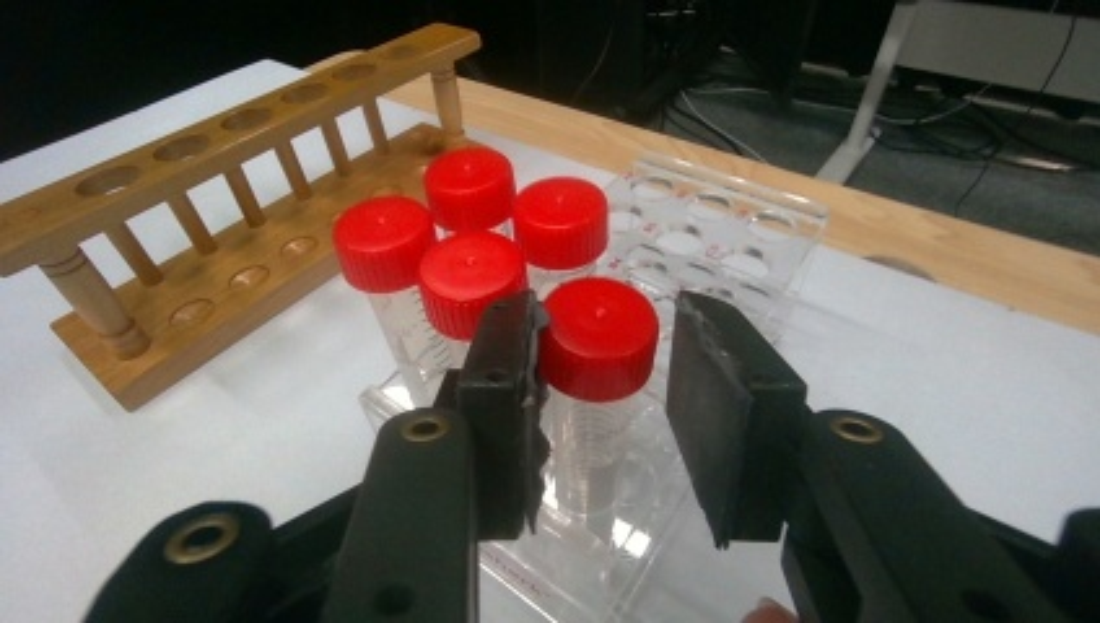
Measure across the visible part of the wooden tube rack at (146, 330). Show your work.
True size ≈ 21.7 cm
Edge pixels: (71, 305), (462, 136)
Apparent size = sqrt((462 - 71)^2 + (305 - 136)^2) = 426 px
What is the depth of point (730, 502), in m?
0.075
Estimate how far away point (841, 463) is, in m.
0.061
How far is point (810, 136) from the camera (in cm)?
161.7
